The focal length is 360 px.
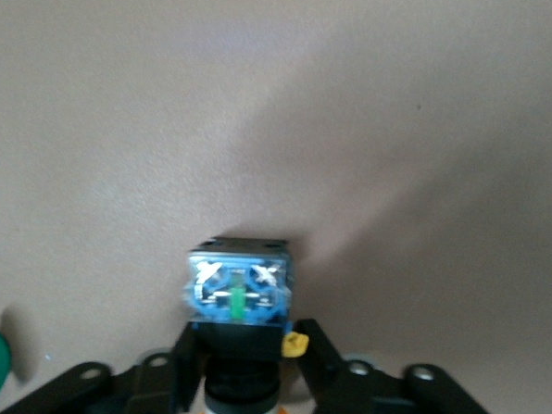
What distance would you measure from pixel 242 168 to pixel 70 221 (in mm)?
81

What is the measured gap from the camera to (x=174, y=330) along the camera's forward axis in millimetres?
160

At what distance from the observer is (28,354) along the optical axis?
0.170 m

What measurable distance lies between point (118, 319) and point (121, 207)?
0.169ft

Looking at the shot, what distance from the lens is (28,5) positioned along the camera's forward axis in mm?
147

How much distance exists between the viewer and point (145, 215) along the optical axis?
0.154 m

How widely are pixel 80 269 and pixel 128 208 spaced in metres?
0.037

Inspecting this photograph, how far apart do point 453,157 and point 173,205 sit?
0.114 metres

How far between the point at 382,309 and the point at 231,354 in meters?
0.065

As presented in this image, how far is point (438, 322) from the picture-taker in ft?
0.478

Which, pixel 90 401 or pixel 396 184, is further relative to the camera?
pixel 396 184

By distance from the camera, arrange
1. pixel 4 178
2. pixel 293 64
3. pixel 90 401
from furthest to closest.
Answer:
pixel 4 178
pixel 293 64
pixel 90 401

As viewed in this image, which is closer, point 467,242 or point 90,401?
point 90,401

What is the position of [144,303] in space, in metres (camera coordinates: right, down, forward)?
(-0.058, 0.043, 0.160)

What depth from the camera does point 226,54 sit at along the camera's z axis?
14.1 centimetres

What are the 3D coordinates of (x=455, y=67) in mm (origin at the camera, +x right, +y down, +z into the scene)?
(67, -52, 131)

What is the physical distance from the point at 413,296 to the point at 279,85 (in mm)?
101

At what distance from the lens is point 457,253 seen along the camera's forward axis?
0.141 m

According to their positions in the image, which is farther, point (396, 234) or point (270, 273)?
point (396, 234)

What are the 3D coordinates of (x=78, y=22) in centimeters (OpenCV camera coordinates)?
(-8.1, -7.6, 14.6)

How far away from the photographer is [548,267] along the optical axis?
137mm

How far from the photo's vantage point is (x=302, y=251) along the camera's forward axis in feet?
0.486

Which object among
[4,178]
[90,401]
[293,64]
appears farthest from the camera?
[4,178]
